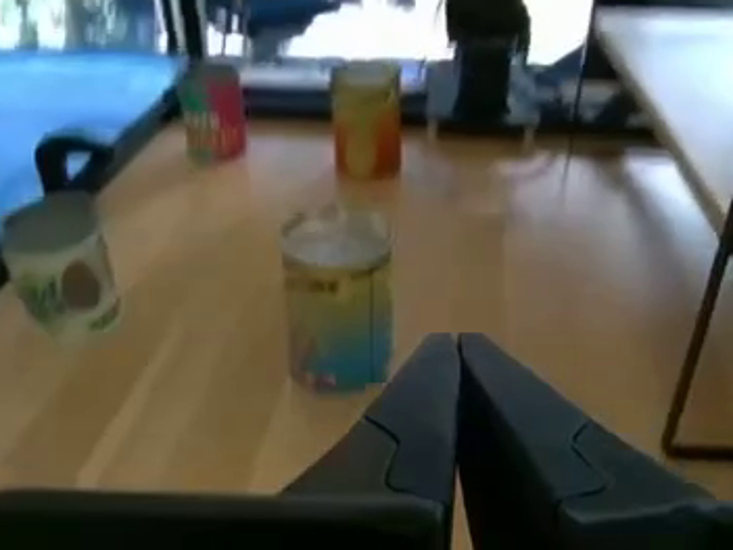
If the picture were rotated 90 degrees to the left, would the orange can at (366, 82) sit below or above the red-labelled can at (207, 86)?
Above

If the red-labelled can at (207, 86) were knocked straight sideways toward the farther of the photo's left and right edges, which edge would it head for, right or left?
Right

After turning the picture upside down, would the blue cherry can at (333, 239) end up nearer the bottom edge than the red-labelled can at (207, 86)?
No

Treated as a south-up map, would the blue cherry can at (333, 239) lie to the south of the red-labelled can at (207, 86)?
No

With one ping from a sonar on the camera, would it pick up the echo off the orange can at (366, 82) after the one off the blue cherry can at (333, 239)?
Yes

